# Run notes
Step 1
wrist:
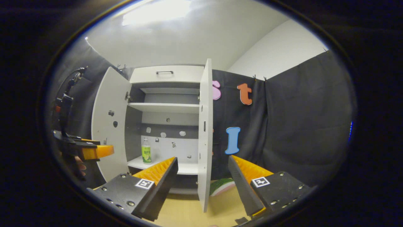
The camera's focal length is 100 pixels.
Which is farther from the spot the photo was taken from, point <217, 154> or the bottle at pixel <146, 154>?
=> point <217, 154>
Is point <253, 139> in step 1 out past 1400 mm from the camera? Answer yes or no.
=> no
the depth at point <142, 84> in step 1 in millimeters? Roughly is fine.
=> 559 mm
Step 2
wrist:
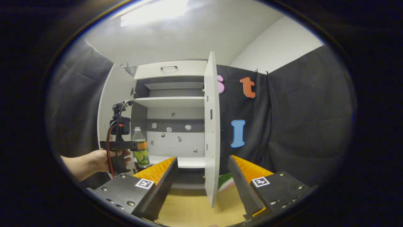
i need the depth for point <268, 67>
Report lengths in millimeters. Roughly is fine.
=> 1063 mm
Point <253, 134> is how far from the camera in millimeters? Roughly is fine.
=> 955 mm
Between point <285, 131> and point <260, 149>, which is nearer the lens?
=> point <285, 131>
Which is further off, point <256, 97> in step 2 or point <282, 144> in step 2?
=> point <256, 97> in step 2
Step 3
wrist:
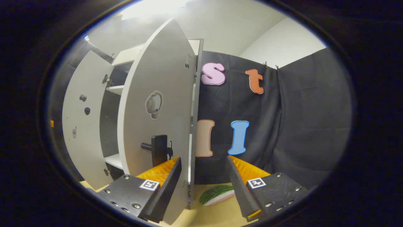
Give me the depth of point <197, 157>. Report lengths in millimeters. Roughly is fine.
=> 704 mm
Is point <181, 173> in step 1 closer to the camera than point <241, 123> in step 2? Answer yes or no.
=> yes
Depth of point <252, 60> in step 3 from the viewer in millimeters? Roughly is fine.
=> 1376 mm
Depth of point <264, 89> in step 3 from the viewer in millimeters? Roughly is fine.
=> 763 mm
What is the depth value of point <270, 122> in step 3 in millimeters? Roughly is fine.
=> 731 mm
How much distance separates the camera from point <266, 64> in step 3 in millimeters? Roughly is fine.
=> 801 mm
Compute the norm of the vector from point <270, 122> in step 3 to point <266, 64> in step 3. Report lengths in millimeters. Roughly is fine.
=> 715 mm
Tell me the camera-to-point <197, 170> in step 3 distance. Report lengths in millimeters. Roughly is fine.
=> 705 mm
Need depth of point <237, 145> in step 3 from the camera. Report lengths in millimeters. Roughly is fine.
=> 729 mm
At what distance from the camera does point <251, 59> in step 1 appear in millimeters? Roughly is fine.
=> 1472 mm
